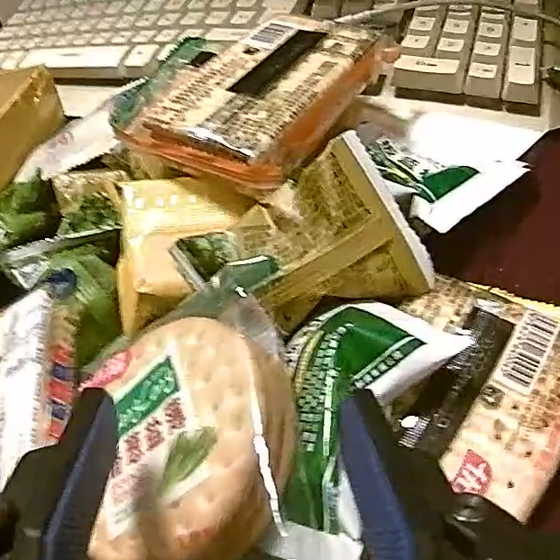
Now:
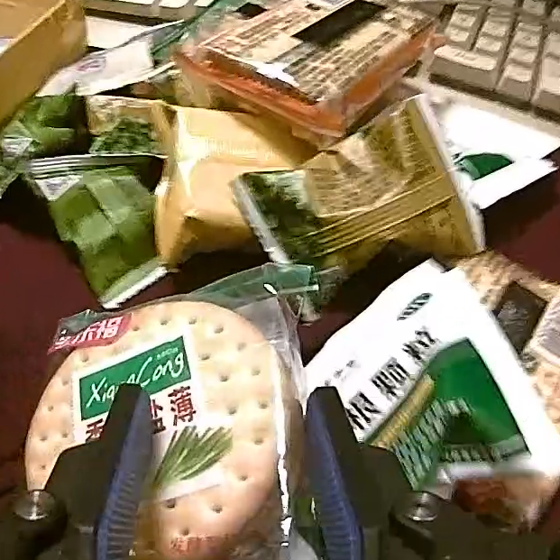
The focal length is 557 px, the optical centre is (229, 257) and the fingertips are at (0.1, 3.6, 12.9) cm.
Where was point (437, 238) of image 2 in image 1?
[377, 284]
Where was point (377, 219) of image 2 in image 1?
[306, 275]
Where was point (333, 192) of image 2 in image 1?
[263, 249]
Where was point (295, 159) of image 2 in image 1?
[239, 215]
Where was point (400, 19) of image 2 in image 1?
[343, 43]
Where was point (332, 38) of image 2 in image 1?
[267, 82]
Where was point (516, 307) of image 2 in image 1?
[478, 336]
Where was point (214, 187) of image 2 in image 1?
[161, 258]
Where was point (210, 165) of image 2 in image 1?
[158, 236]
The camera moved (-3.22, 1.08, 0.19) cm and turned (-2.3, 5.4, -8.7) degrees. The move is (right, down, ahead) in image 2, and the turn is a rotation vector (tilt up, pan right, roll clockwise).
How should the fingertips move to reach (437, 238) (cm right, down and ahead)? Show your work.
In image 1: (377, 284)
Lens distortion: small
Corrected for the turn = (377, 284) rotated by (2.3, -5.4, 8.7) degrees = (318, 279)
Shift in x = 318 - 437 = -119 px
Pixels from centre = 318 - 229 = 89 px
Depth = (focal length * move right - pixels from centre * move ahead) / shift = (557 * (-3.22) - 89 * 0.19) / (-119) = (-1793.54 - 16.91) / (-119) = -1810.45 / (-119) = 15.2 cm
Right of the camera: about 6.0 cm
Down from the camera: about -0.5 cm
Offset = (right, down, depth) - fingertips = (6.0, -0.5, 15.2) - (0.1, 3.6, 12.9) = (5.9, -4.1, 2.3) cm
Would the fingertips close on that exact spot? no
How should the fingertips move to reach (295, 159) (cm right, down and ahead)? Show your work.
In image 1: (239, 215)
Lens distortion: small
Corrected for the turn = (239, 215) rotated by (2.3, -5.4, 8.7) degrees = (195, 190)
Shift in x = 195 - 295 = -100 px
Pixels from centre = 195 - 229 = -34 px
Depth = (focal length * move right - pixels from centre * move ahead) / shift = (557 * (-3.22) - (-34) * 0.19) / (-100) = (-1793.54 - (-6.46)) / (-100) = -1787.08 / (-100) = 17.9 cm
Right of the camera = (x - centre x) * depth / focal length = (295 - 229) * 17.9 / 557 = 2.1 cm
Down from the camera = (y - centre y) * depth / focal length = (159 - 257) * 17.9 / 557 = -3.1 cm
Offset = (right, down, depth) - fingertips = (2.1, -3.1, 17.9) - (0.1, 3.6, 12.9) = (2.0, -6.7, 5.0) cm
Would the fingertips close on that exact spot? no
